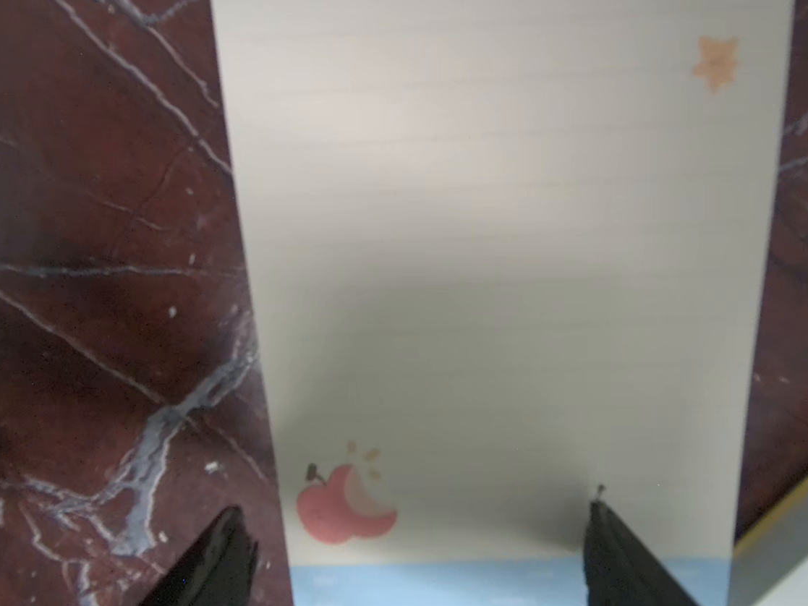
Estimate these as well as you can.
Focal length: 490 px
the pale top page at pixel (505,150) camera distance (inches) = 3.3
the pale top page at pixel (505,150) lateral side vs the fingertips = right
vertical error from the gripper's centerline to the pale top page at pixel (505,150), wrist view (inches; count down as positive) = -2.6
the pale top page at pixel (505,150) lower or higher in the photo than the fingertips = higher
